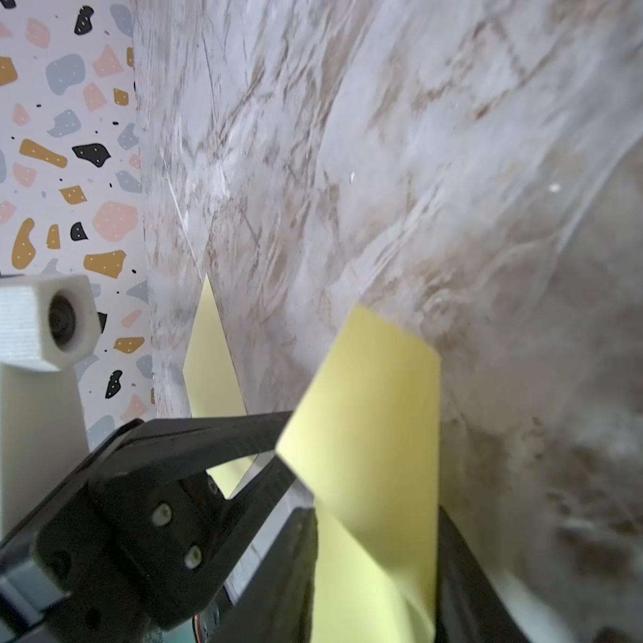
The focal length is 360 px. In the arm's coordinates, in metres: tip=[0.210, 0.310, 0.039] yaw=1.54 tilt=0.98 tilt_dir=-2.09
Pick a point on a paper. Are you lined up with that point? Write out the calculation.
Paper: at (210, 376)
Where the gripper would land, going straight down: (439, 492)
Gap right in the image ≈ -0.245 m
Gap up in the image ≈ -0.009 m (as if seen from straight overhead; perspective puts the point's pixel above the landing spot)
Image right, in the arm's axes = (cos(yaw), sin(yaw)) = (cos(1.54), sin(1.54)) = (0.031, 1.000)
Image up, in the arm's axes = (-sin(yaw), cos(yaw)) = (-1.000, 0.031)
Move = gap right × image right + gap up × image up = -0.245 × (0.031, 1.000) + (-0.009) × (-1.000, 0.031) = (0.001, -0.245) m
Target = tip + move = (0.210, 0.310) + (0.001, -0.245) = (0.211, 0.065) m
Length of the move = √(0.001² + (-0.245)²) = 0.245 m
Lined up (within 0.02 m)? 0.245 ≥ 0.02, so no
